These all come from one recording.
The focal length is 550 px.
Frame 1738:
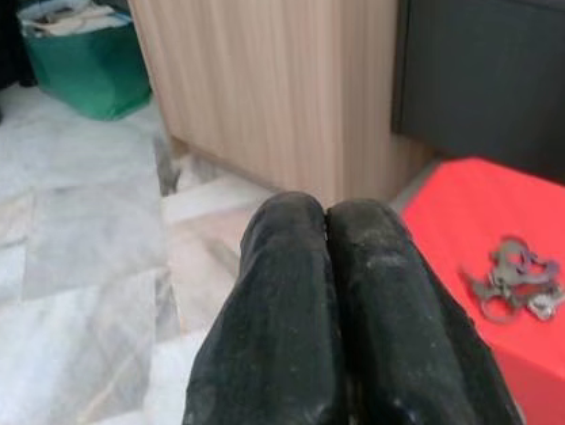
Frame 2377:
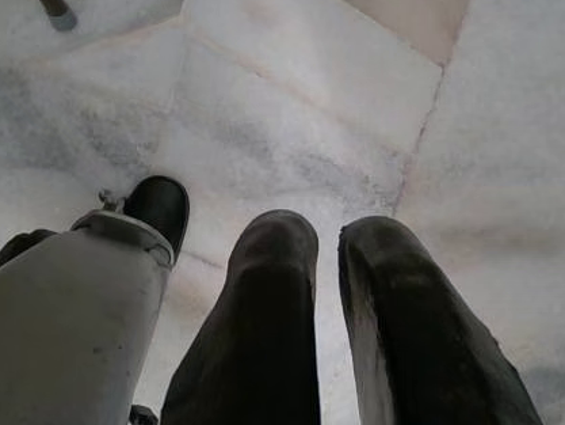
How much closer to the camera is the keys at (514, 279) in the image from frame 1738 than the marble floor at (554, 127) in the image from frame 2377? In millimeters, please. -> 120 millimeters.
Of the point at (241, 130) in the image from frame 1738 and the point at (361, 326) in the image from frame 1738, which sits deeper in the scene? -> The point at (241, 130) in the image from frame 1738.
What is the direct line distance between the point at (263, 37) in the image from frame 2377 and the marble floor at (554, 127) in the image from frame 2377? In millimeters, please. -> 387 millimeters.
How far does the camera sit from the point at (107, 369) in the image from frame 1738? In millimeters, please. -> 1059 millimeters.
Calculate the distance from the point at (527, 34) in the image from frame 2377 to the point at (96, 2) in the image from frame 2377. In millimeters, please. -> 515 millimeters.
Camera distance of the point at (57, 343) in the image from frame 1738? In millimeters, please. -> 1117 millimeters.
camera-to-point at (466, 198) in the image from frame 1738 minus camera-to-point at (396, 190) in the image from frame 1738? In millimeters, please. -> -601 millimeters.
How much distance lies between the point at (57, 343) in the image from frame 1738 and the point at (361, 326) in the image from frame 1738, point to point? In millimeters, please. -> 1177 millimeters.
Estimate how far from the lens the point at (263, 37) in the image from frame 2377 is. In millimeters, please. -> 626 millimeters.
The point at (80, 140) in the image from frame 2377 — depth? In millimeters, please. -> 623 millimeters.
